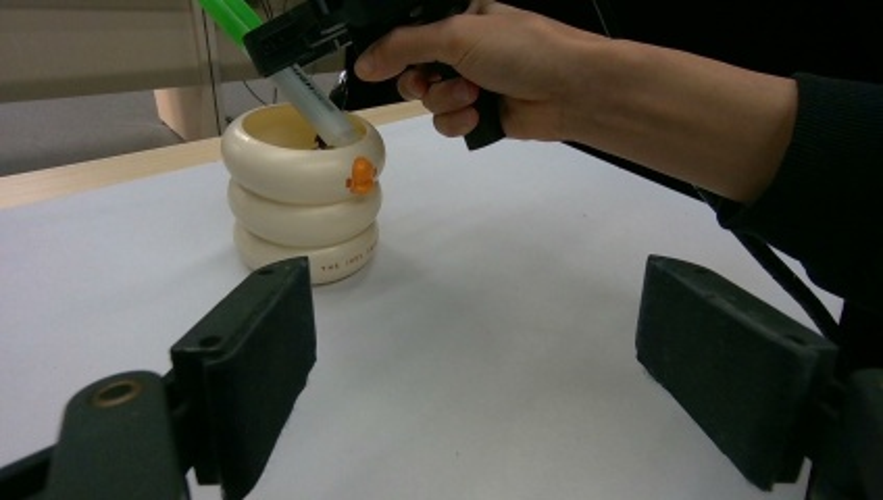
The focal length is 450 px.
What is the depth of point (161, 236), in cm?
33.3
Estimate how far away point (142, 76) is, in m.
1.438
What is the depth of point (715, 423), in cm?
8.0
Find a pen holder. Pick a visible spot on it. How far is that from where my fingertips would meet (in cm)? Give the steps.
Where the fingertips would meet: pixel (479, 280), depth ≈ 11.4 cm
Pen holder: pixel (305, 194), depth ≈ 26.6 cm
Forward = object depth - fingertip depth = 26.6 - 11.4 = 15.2 cm
Right of the fingertips ≈ -9.0 cm
Down from the fingertips ≈ -4.0 cm
Distance = √(forward² + right² + down²) = √(15.2² + (-9.0)² + (-4.0)²) = 18.1 cm
